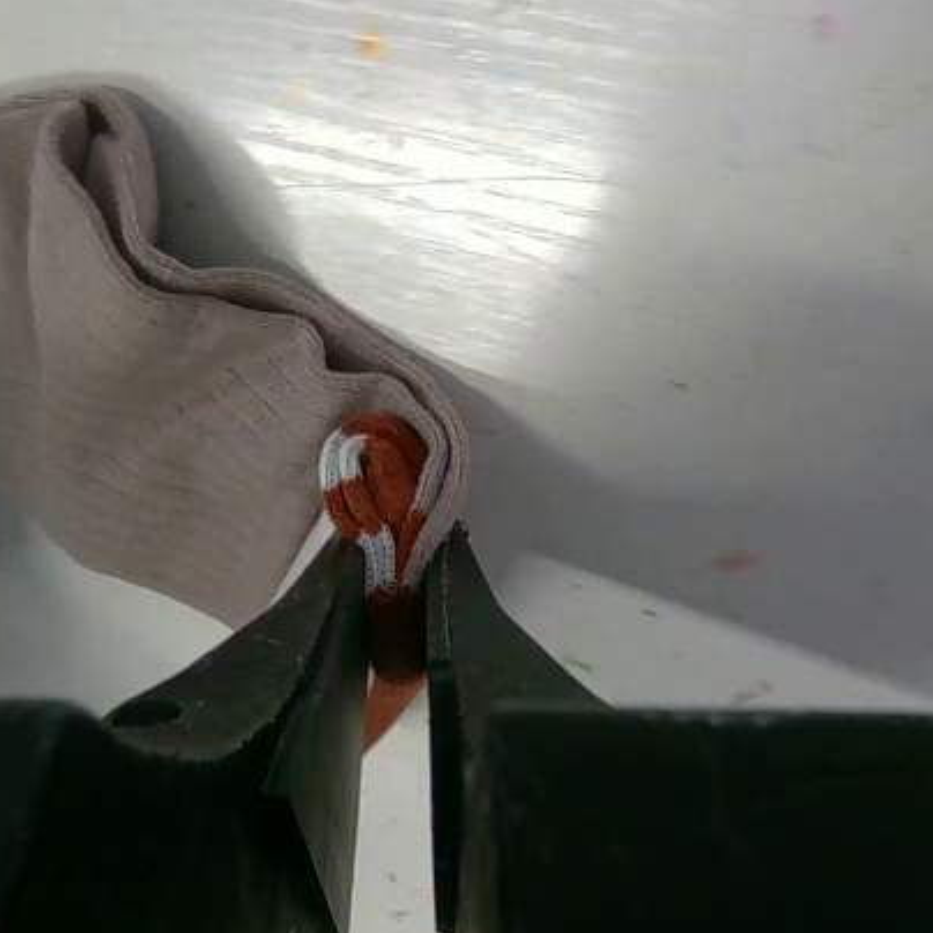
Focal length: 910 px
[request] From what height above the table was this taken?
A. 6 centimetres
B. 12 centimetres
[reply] B.
